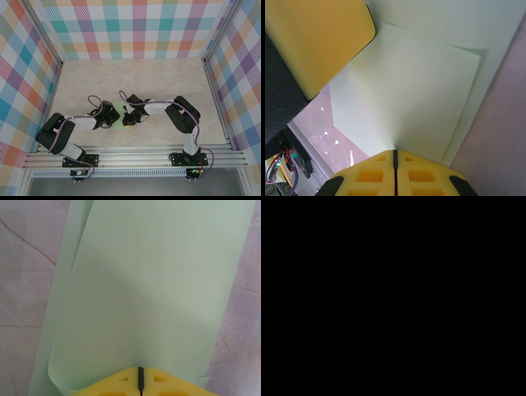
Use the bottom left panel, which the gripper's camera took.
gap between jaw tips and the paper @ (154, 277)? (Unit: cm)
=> 4.5
